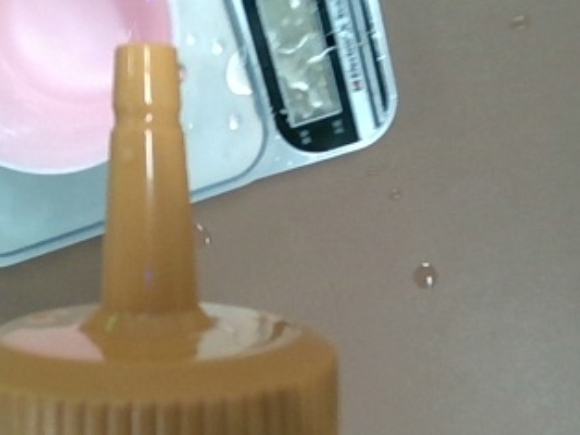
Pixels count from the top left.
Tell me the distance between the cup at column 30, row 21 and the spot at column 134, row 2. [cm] 3.8 centimetres.
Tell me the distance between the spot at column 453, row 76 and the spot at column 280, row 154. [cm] 8.5 centimetres.
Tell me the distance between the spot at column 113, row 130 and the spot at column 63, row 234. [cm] 7.1 centimetres.
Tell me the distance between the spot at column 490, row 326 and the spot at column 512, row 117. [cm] 10.7 centimetres.
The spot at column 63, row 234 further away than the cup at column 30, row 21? Yes.
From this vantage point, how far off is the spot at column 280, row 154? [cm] 31.0 centimetres.
